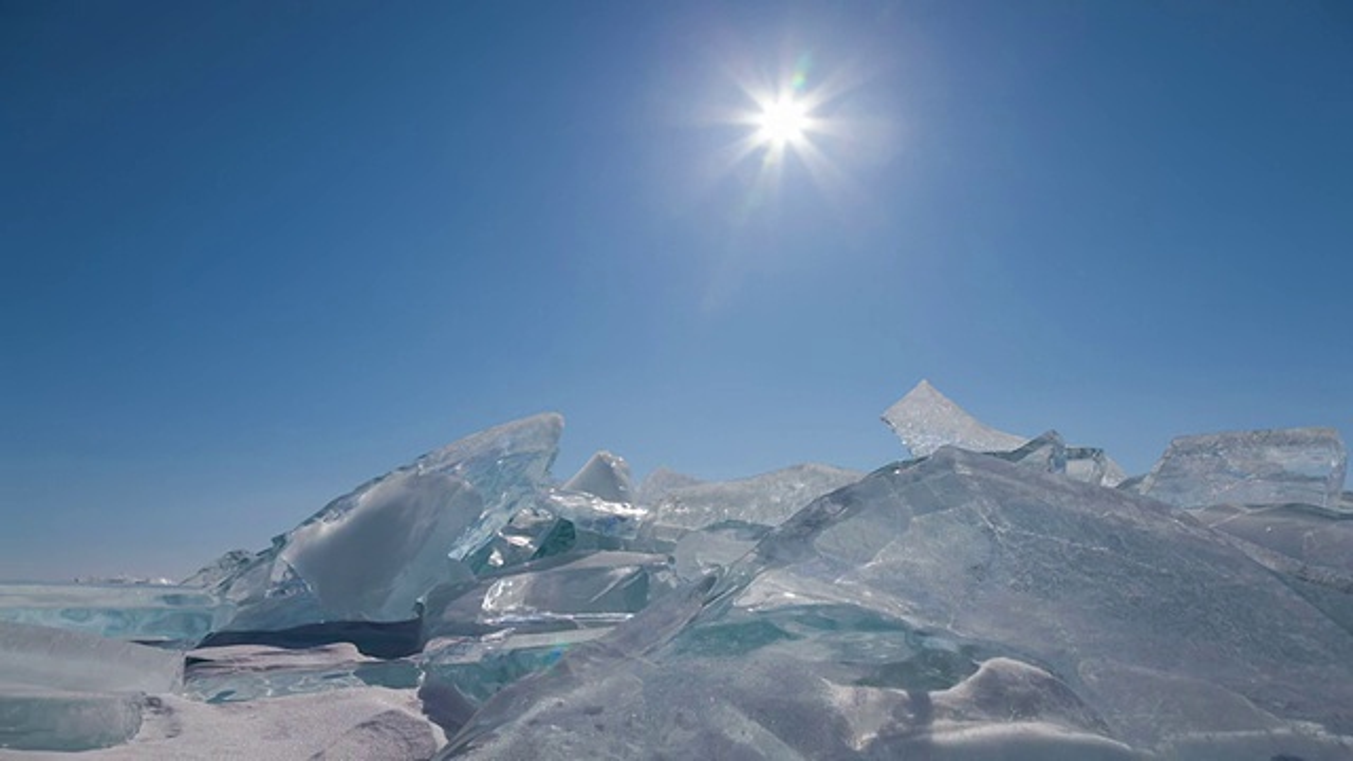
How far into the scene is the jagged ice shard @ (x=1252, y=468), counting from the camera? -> About 388.2 cm from the camera.
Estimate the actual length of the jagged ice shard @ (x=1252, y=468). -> It's about 80.0 cm long.
